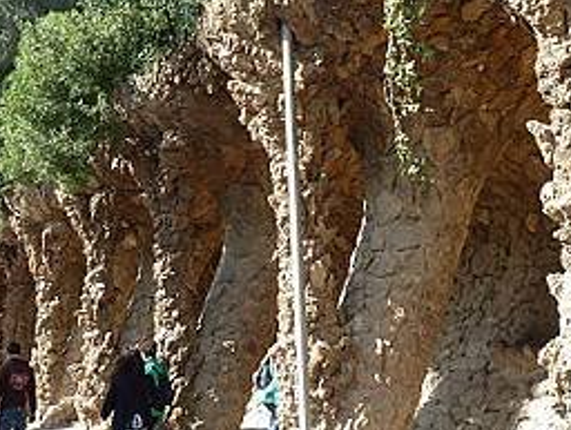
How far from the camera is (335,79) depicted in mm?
11283

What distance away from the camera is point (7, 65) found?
2552 centimetres

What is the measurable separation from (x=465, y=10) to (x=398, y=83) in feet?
2.64

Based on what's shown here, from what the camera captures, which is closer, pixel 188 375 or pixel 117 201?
pixel 188 375

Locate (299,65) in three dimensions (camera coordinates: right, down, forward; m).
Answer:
(0.14, -1.42, 11.28)

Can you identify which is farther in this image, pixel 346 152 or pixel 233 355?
pixel 233 355

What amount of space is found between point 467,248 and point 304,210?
504 centimetres

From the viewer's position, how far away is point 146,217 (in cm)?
2014

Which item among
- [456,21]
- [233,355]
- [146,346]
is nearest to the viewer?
[456,21]

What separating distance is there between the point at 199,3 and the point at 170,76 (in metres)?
1.34

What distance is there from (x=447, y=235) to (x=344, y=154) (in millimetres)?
1333

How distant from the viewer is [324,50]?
1108cm

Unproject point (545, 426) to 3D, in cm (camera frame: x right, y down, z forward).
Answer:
(295, 240, 1406)

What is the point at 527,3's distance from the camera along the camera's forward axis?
7.86 m

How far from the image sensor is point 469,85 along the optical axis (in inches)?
407

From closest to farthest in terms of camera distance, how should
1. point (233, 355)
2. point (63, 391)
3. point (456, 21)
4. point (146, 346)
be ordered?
1. point (456, 21)
2. point (233, 355)
3. point (146, 346)
4. point (63, 391)

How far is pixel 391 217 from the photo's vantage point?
36.0ft

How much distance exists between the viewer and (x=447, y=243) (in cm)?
1080

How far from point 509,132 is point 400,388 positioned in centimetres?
255

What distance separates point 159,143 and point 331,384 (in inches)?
250

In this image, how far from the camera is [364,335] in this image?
10.9 m

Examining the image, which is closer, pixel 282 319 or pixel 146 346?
pixel 282 319

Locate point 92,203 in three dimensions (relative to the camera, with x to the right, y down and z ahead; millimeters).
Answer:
(-3256, -185, 19994)
